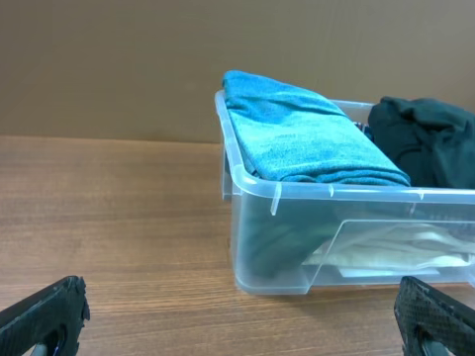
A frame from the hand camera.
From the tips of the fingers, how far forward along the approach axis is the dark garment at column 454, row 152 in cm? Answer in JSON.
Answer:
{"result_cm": 25.1}
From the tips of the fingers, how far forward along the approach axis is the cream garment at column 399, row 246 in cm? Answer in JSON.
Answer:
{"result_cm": 18.1}
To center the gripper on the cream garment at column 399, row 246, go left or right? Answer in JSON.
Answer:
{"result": "right"}
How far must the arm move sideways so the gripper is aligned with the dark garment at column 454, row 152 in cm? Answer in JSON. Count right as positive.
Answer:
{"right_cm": 22.8}
